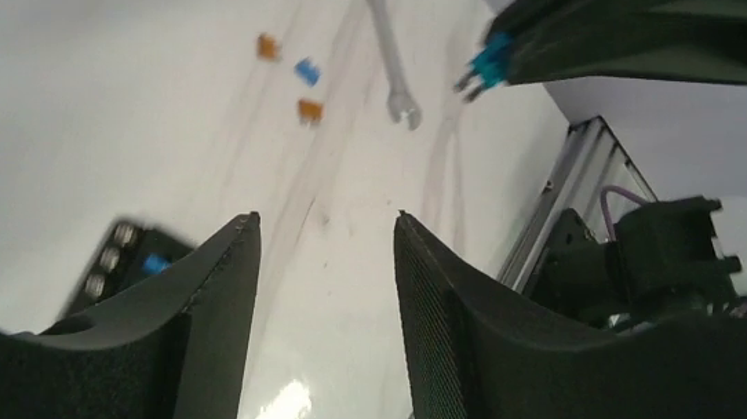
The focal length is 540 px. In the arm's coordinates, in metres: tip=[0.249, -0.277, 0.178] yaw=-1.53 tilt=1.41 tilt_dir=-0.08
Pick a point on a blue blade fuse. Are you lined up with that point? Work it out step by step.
Blue blade fuse: at (489, 64)
Spot straight below the gripper: (111, 320)
Gap right in the image ≈ 0.027 m
Gap up in the image ≈ 0.036 m
Image right, in the arm's axes = (cos(yaw), sin(yaw)) = (cos(-1.53), sin(-1.53)) = (0.041, -0.999)
Image up, in the arm's axes = (-sin(yaw), cos(yaw)) = (0.999, 0.041)
Move = gap right × image right + gap up × image up = 0.027 × (0.041, -0.999) + 0.036 × (0.999, 0.041) = (0.037, -0.025) m
New position = tip + move = (0.249, -0.277) + (0.037, -0.025) = (0.286, -0.302) m
Distance to move = √(0.037² + (-0.025)²) = 0.045 m
Lined up (within 0.02 m)? 0.045 ≥ 0.02, so no
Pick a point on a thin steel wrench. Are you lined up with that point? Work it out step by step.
Thin steel wrench: at (404, 108)
Spot straight below the gripper: (111, 320)
Gap right in the image ≈ 0.211 m
Gap up in the image ≈ 0.205 m
Image right, in the arm's axes = (cos(yaw), sin(yaw)) = (cos(-1.53), sin(-1.53)) = (0.041, -0.999)
Image up, in the arm's axes = (-sin(yaw), cos(yaw)) = (0.999, 0.041)
Move = gap right × image right + gap up × image up = 0.211 × (0.041, -0.999) + 0.205 × (0.999, 0.041) = (0.213, -0.202) m
New position = tip + move = (0.249, -0.277) + (0.213, -0.202) = (0.462, -0.479) m
Distance to move = √(0.213² + (-0.202)²) = 0.294 m
Lined up (within 0.02 m)? 0.294 ≥ 0.02, so no
